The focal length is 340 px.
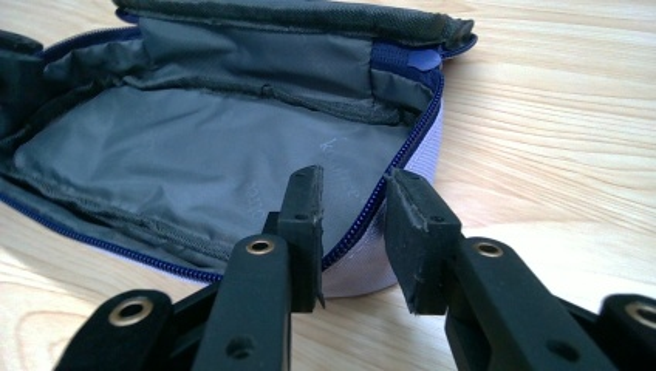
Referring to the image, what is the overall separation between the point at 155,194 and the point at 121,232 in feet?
0.08

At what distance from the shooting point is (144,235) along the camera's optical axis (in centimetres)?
14.0

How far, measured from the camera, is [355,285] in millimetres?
115

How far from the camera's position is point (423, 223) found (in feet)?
0.25

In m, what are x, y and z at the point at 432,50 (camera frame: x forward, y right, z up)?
(0.163, 0.051, 0.066)

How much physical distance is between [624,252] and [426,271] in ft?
0.32

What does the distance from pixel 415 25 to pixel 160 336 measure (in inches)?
6.10

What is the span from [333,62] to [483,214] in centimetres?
10.2

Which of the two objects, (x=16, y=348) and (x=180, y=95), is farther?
(x=180, y=95)

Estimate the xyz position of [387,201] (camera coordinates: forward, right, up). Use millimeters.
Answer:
(97, 17, -5)

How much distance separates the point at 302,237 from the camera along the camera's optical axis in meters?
0.07

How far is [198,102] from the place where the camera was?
199 mm

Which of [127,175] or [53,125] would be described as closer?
[127,175]

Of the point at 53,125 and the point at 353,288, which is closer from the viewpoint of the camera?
the point at 353,288

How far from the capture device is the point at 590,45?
0.645ft

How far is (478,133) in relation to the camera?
0.17m

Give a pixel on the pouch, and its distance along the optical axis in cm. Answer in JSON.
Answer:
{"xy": [194, 163], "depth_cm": 17.0}

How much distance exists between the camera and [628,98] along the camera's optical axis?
0.17m
